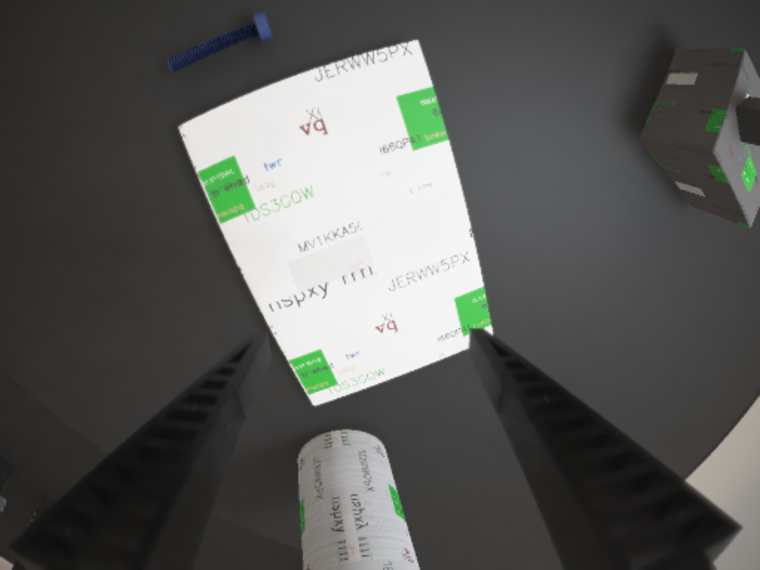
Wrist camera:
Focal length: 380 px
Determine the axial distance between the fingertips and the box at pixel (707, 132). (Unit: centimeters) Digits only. 6.5
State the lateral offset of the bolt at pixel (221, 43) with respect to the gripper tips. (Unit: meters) left by 0.067
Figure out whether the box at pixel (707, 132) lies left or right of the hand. right
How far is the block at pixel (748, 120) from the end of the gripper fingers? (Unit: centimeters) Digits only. 25.4
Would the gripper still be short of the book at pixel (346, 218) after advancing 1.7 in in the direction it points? Yes.
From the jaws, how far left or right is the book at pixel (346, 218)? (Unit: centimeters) left by 1.0
